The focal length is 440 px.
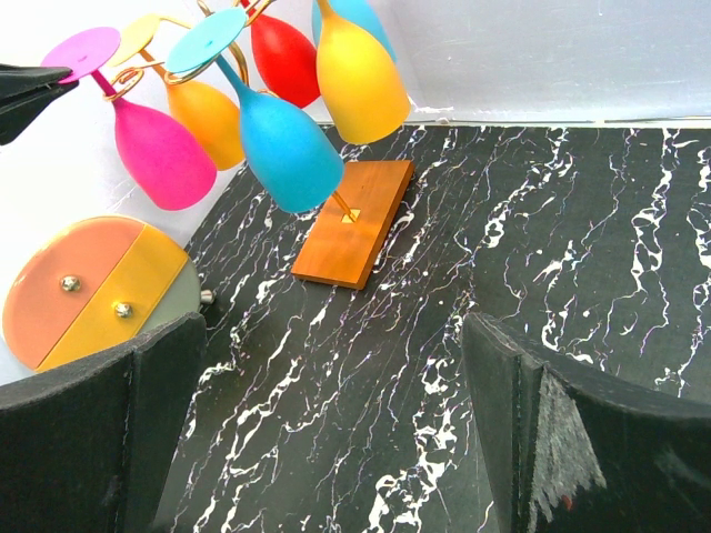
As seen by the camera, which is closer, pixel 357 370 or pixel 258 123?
pixel 258 123

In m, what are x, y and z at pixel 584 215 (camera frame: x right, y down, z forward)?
(0.260, -0.062, 0.494)

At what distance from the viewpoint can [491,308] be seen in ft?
1.598

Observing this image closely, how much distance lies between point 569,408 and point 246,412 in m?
0.544

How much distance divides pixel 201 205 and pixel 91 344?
14.97 inches

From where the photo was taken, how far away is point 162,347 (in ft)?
0.370

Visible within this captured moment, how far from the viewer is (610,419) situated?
0.067 m

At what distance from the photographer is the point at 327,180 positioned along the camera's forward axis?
420 mm

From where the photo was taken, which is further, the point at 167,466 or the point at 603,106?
the point at 603,106

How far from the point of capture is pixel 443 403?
45.6cm

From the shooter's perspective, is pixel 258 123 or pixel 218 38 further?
pixel 258 123

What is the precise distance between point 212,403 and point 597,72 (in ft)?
2.138

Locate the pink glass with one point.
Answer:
[161,150]

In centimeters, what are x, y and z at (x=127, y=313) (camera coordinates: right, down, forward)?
(-30.1, 5.6, 57.0)

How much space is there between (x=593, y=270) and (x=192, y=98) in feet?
1.579

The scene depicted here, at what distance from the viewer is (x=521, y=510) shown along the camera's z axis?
0.100m

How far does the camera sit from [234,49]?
42.8 centimetres

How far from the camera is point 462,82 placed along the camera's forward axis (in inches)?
24.93
